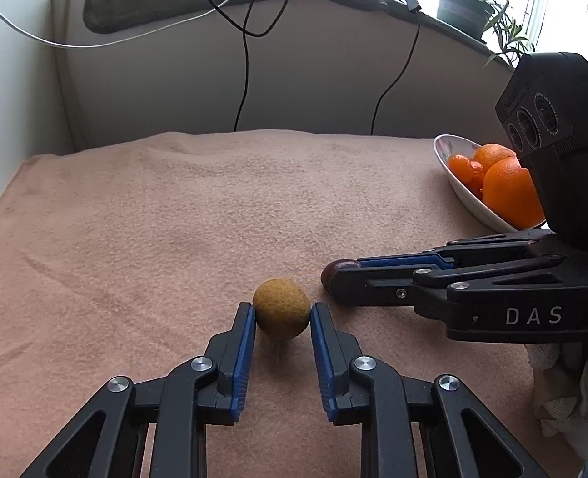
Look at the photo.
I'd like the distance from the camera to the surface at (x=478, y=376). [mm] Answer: Around 125 millimeters
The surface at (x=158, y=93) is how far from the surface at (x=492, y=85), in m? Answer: Around 0.708 meters
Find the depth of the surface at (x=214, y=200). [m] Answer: Around 0.189 meters
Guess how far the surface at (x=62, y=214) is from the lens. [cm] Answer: Around 15.5 centimeters
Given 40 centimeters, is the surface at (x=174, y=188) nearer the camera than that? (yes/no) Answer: Yes
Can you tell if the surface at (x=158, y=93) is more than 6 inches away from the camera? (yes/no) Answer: Yes
